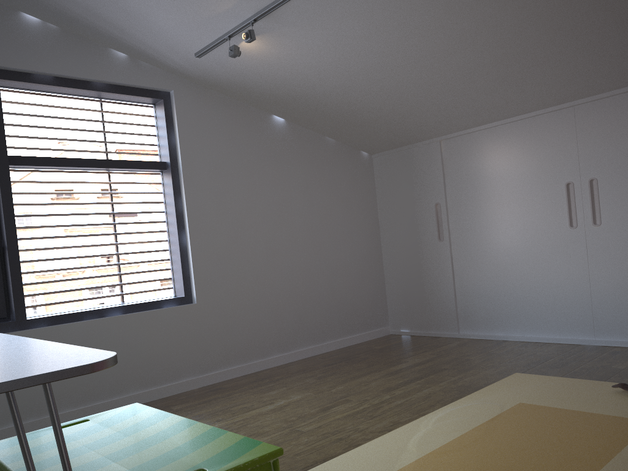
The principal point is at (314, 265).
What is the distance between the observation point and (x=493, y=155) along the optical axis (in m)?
4.39

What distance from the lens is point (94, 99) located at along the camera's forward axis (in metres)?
3.66

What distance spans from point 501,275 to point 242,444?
11.6 ft

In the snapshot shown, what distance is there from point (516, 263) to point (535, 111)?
117 centimetres

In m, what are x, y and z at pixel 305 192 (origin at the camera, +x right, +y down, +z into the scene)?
(-0.07, -0.62, 4.68)

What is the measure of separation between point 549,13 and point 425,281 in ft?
8.40

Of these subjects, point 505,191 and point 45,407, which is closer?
point 45,407

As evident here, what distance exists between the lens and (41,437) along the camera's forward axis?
5.23 ft

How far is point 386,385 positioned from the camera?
3408 mm

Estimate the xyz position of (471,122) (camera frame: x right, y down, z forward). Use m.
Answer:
(1.26, -1.15, 4.36)

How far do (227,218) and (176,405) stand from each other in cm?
144

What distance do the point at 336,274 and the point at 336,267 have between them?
0.20 feet

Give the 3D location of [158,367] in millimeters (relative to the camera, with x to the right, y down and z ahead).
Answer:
(-1055, 694, 3685)

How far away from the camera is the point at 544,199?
13.5 feet

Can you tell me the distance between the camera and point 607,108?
375 cm

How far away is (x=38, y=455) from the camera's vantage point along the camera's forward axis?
1.43 m

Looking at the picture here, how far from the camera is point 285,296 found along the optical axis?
4.47 meters

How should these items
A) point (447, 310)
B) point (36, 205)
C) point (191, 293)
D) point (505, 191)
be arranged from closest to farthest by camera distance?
point (36, 205) < point (191, 293) < point (505, 191) < point (447, 310)

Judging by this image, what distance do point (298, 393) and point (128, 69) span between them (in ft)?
7.95

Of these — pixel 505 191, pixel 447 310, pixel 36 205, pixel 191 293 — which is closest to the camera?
pixel 36 205

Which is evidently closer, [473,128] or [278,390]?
[278,390]

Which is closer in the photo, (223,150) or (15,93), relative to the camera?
(15,93)

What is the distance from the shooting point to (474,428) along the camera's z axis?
247 cm
